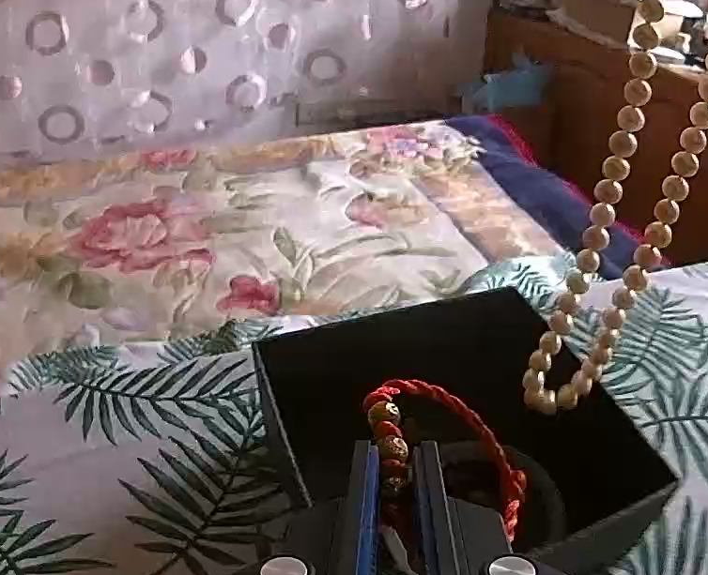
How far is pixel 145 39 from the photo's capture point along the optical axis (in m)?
1.694

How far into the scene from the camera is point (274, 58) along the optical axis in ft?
6.208

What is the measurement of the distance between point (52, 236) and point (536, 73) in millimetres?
1538

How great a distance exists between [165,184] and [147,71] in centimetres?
84.6

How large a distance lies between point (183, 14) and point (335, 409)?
71.56 inches

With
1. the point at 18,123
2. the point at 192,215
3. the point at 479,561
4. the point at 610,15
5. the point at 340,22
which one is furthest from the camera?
the point at 340,22

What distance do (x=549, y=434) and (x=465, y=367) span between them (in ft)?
0.173

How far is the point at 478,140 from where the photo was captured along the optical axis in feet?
4.473

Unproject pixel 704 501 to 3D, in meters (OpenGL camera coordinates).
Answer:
(0.168, -0.103, -0.228)

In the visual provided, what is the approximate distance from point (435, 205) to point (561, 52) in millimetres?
1041

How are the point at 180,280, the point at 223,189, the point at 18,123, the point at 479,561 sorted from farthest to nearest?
the point at 18,123 → the point at 223,189 → the point at 180,280 → the point at 479,561

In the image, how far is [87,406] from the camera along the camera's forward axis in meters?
0.277

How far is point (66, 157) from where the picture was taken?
180.1 cm

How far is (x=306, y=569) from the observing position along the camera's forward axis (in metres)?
0.076

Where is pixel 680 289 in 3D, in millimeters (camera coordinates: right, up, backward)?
(235, 1, -371)

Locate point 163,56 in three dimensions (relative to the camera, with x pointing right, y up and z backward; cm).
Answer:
(-64.2, 77.2, -175.2)

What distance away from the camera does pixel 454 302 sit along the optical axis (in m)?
0.259

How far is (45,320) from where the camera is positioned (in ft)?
2.529

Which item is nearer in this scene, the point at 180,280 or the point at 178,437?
the point at 178,437

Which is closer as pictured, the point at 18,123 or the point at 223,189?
the point at 223,189

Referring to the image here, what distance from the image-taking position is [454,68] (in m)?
2.095

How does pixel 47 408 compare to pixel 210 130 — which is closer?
pixel 47 408

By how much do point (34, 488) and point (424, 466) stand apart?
21.7cm
